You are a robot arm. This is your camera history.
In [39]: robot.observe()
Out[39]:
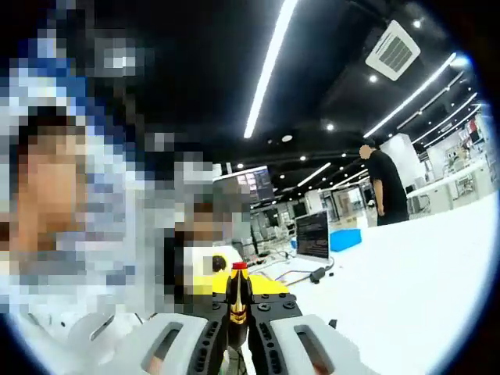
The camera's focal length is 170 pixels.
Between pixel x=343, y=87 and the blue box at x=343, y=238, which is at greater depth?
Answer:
Pixel x=343, y=87, I'd say.
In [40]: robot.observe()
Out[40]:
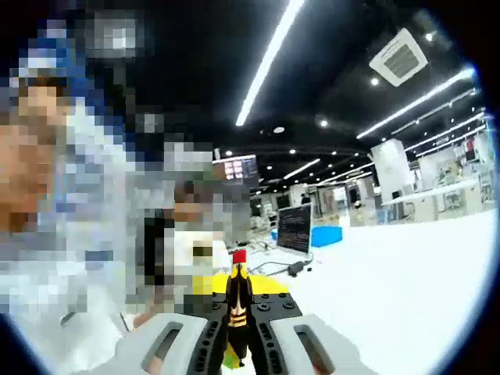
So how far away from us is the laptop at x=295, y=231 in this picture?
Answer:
Maybe 0.77 meters.
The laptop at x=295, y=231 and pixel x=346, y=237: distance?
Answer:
Just about 0.42 meters.
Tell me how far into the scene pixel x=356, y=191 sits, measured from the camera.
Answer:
I'd say 4.82 meters.
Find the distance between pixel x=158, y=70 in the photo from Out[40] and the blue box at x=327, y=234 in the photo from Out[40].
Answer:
I get 2.66 meters.
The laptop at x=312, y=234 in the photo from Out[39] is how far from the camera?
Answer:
Somewhere near 0.76 meters.
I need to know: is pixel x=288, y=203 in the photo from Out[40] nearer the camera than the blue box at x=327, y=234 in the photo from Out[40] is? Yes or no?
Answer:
no
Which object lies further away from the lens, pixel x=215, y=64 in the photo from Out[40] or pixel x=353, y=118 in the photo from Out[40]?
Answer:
I'd go with pixel x=353, y=118 in the photo from Out[40].
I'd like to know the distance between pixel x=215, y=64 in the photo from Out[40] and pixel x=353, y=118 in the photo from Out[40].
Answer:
Just about 3.29 meters.
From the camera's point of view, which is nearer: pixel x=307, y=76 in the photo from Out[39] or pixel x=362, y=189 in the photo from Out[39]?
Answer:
Pixel x=307, y=76 in the photo from Out[39] is closer to the camera.
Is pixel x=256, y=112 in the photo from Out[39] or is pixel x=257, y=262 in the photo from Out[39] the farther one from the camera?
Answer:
That's pixel x=256, y=112 in the photo from Out[39].
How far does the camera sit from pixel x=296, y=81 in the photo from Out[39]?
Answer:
The camera is 2.05 meters from pixel x=296, y=81 in the photo from Out[39].
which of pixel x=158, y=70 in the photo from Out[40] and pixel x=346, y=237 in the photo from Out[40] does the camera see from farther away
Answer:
Pixel x=158, y=70 in the photo from Out[40], by depth.
